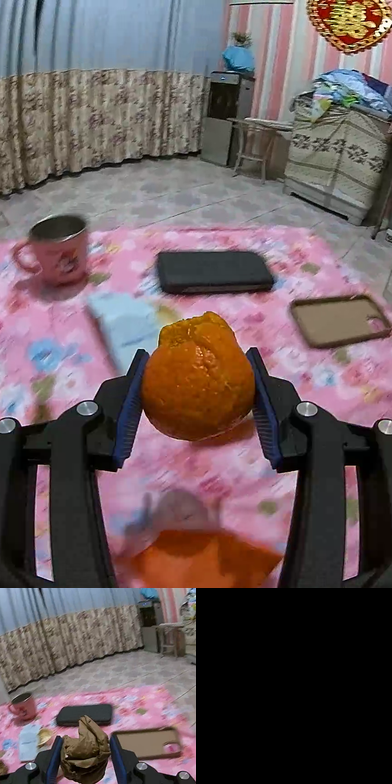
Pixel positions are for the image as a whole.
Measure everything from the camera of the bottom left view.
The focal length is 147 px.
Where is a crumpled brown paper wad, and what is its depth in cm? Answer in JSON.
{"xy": [85, 753], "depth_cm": 10.1}
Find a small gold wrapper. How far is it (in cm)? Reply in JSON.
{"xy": [44, 736], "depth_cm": 34.0}
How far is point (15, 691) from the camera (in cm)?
217.5
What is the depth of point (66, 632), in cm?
222.4
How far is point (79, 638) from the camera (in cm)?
235.1
